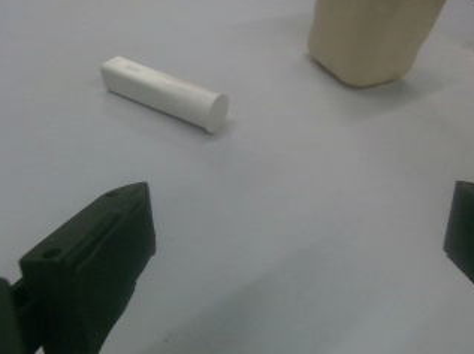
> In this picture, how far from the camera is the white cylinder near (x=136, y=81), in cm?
21.0 cm.
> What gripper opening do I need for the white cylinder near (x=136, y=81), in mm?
23 mm.
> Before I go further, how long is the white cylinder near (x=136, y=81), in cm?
8.8 cm.
